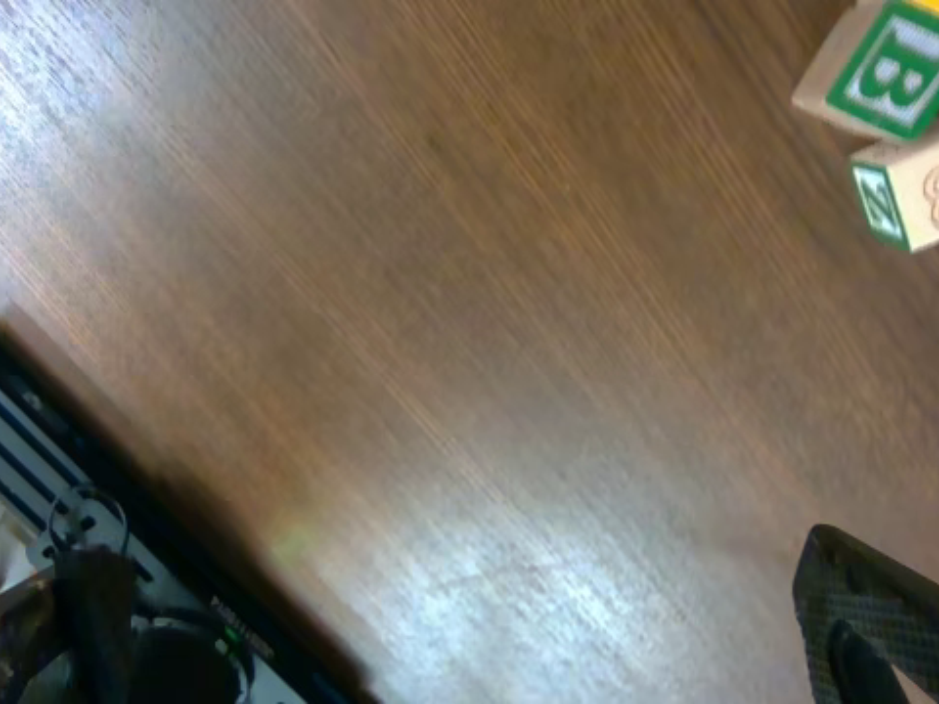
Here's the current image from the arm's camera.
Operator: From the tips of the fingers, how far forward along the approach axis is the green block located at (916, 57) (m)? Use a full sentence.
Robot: For the fingertips to be even with the green block located at (916, 57), the arm must advance 0.126 m.
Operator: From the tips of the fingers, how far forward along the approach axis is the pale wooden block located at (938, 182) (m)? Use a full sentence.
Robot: For the fingertips to be even with the pale wooden block located at (938, 182), the arm must advance 0.121 m.
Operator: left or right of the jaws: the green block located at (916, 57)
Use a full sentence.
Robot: With the gripper as reference, the green block located at (916, 57) sits to the right.
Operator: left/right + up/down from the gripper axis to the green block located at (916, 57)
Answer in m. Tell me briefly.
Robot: Move the gripper 0.134 m right and 0.069 m up.
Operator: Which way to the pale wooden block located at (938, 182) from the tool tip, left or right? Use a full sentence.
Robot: Relative to my fingers, the pale wooden block located at (938, 182) is on my right.
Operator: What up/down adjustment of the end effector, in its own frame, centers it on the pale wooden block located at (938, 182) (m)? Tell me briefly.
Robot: Move 0.035 m up.
